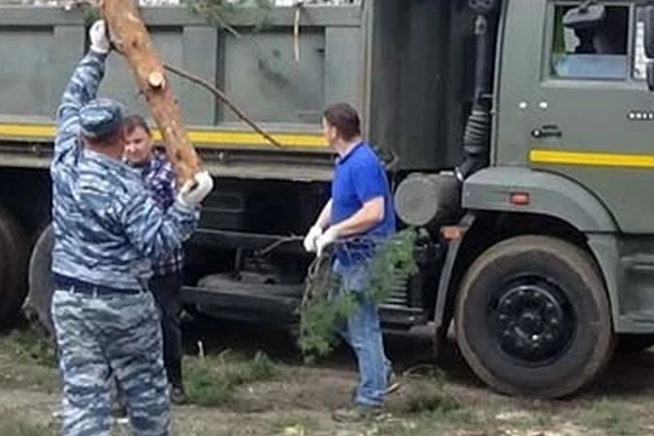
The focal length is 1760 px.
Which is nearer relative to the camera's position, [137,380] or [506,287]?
[137,380]

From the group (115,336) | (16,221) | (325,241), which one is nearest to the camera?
(115,336)

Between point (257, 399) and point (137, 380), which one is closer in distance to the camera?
point (137, 380)

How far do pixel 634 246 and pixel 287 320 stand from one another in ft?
7.27

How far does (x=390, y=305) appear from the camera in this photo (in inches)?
413

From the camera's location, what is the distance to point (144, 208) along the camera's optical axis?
7091mm

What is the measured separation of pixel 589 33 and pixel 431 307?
1.87 m

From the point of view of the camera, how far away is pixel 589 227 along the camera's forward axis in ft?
32.8

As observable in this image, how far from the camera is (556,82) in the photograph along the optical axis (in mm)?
10153

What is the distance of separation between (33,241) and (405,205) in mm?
3028

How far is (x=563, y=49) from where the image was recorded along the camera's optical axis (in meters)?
10.2

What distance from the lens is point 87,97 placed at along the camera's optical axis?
7.50 meters

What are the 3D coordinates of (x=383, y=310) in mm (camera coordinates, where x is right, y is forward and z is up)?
(332, 10477, -548)

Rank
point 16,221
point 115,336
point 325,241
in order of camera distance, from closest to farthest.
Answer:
point 115,336 → point 325,241 → point 16,221

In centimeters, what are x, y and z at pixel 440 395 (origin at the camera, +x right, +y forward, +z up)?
(63, 995, -99)

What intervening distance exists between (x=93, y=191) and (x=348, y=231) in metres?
2.49

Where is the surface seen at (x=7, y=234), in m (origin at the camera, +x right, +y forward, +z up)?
(-2.17, 11.90, -0.11)

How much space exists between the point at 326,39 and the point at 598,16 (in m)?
1.61

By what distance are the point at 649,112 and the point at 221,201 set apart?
2.77 m

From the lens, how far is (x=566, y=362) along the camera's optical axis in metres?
10.1

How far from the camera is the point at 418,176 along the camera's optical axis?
10466 millimetres

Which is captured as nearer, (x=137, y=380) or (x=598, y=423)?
(x=137, y=380)

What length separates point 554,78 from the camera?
10.2 m
